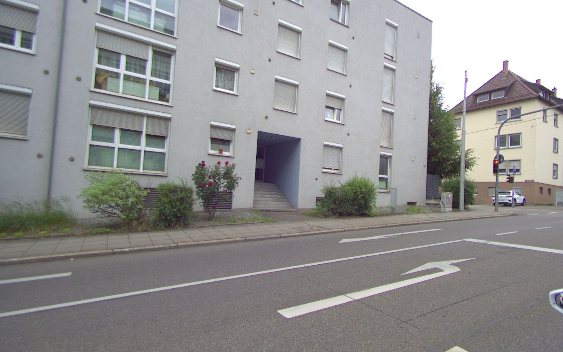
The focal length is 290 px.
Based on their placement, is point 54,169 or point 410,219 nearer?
point 54,169

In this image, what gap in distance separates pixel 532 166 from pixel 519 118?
5.28 meters

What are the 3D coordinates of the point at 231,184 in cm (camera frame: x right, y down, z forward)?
(-193, 22, 1077)

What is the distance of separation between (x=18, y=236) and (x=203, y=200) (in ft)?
17.0

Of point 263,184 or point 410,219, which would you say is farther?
point 263,184

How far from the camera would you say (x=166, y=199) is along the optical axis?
9.25m

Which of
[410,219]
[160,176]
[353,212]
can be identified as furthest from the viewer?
[353,212]

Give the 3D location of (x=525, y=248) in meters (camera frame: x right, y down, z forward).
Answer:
(5.58, 1.57, 6.67)

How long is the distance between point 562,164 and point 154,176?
46.3m

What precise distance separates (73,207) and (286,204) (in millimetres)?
8949

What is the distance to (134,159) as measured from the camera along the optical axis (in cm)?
1130

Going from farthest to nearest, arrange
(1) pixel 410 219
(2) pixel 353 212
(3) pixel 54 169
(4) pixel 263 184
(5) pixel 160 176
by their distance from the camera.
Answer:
(4) pixel 263 184 → (2) pixel 353 212 → (1) pixel 410 219 → (5) pixel 160 176 → (3) pixel 54 169

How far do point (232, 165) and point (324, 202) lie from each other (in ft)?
14.8

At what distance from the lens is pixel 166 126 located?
38.7 feet

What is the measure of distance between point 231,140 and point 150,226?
18.0ft

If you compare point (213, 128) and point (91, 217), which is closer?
point (91, 217)

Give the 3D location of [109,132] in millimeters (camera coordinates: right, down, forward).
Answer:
(-6539, -1640, 10839)

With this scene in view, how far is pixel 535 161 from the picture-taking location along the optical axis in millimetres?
31631

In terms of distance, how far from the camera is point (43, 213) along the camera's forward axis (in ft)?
27.8

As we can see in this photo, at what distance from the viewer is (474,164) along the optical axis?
118ft

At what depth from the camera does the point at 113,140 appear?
429 inches

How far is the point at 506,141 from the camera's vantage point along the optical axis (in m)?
33.1

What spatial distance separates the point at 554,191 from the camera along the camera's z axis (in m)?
30.0
